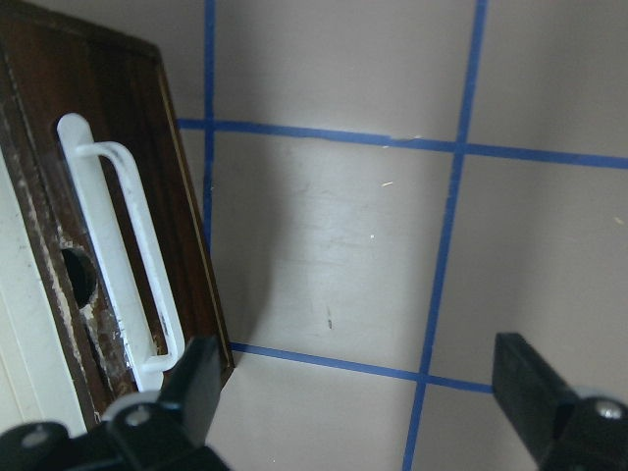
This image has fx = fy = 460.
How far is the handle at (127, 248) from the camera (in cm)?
31.1
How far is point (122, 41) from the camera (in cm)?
36.6
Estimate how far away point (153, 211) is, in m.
0.382
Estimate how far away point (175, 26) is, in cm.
42.0
